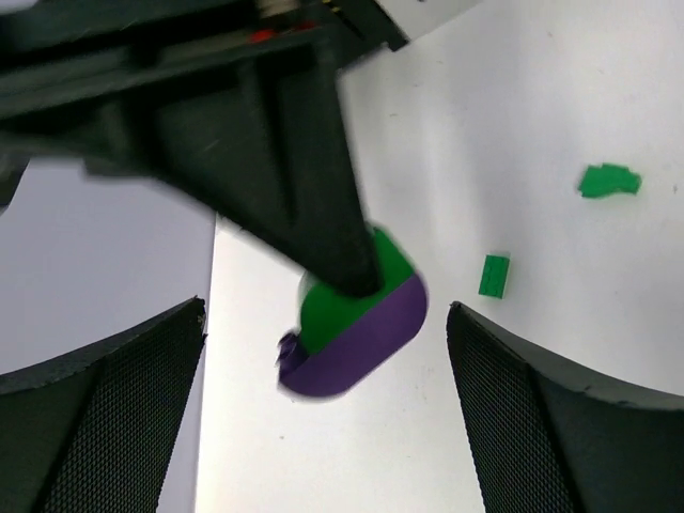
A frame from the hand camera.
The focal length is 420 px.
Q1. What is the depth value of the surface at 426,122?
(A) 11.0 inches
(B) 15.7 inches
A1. (B) 15.7 inches

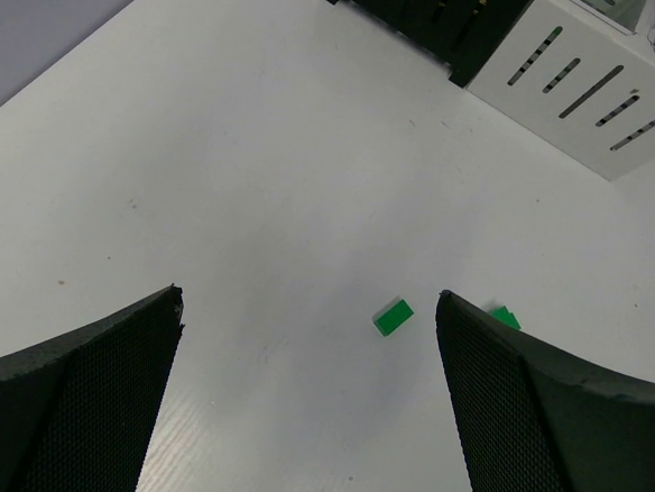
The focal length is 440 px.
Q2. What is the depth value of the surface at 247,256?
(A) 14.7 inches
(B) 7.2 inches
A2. (A) 14.7 inches

